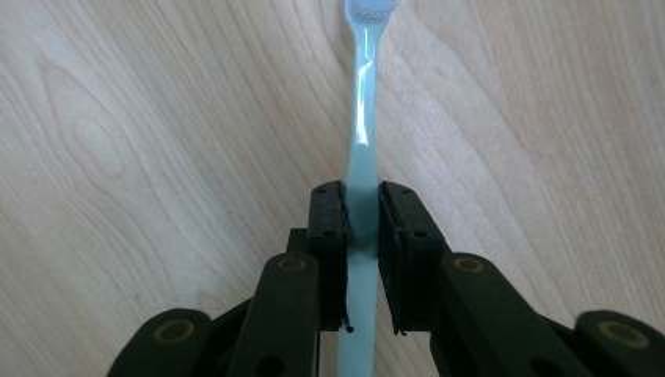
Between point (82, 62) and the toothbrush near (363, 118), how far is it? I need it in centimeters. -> 9.9
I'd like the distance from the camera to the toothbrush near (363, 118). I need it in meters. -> 0.100
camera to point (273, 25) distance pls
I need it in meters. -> 0.112
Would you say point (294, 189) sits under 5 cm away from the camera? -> no
